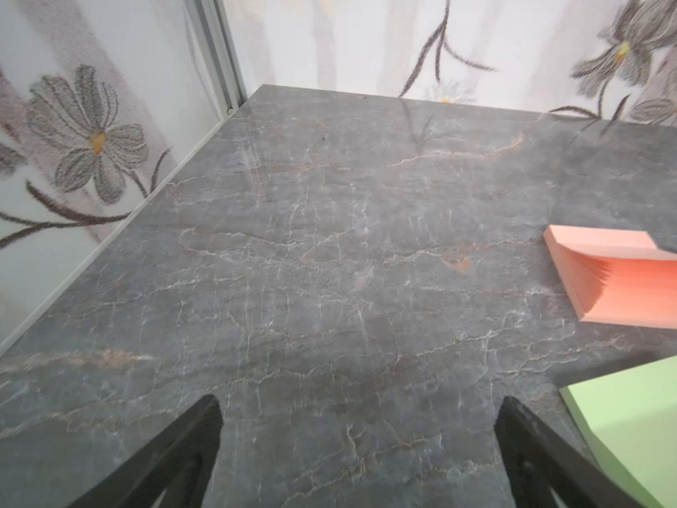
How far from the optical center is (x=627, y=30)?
0.299 meters

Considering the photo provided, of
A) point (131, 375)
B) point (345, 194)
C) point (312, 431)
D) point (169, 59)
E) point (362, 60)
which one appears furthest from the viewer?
point (362, 60)

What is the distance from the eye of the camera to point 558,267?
19.9 centimetres

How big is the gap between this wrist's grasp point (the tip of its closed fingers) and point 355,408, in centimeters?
6.3

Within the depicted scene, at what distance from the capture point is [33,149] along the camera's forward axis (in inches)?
9.10

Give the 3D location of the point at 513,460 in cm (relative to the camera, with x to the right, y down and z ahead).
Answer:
(5.3, 5.8, 8.2)

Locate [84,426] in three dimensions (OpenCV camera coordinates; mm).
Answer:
(-130, 83, 154)

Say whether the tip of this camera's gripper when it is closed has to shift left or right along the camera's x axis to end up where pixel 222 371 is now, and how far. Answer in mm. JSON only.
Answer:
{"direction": "left", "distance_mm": 72}

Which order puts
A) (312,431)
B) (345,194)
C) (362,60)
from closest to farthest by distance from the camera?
(312,431)
(345,194)
(362,60)

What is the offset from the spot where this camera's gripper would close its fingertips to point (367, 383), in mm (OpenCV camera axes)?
(11, 19, 64)

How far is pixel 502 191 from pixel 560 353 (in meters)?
0.144

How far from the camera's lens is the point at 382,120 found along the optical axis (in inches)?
13.48

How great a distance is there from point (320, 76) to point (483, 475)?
0.445 meters

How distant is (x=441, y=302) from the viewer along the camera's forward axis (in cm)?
18.7

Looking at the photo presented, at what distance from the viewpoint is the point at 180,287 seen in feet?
0.670

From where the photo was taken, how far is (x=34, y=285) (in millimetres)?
232

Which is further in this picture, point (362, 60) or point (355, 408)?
point (362, 60)

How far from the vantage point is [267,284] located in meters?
0.202

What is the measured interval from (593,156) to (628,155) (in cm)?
3.9

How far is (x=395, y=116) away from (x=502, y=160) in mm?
136

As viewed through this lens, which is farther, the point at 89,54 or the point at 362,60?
the point at 362,60

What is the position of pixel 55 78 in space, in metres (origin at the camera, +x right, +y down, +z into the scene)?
(-0.224, -0.131, 0.238)

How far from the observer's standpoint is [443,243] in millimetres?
218

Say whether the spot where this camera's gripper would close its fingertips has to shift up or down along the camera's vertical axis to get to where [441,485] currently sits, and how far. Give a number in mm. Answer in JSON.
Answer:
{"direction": "down", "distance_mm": 52}

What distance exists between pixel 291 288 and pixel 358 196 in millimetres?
103

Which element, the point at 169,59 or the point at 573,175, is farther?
the point at 169,59

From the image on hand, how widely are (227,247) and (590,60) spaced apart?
17.90 inches
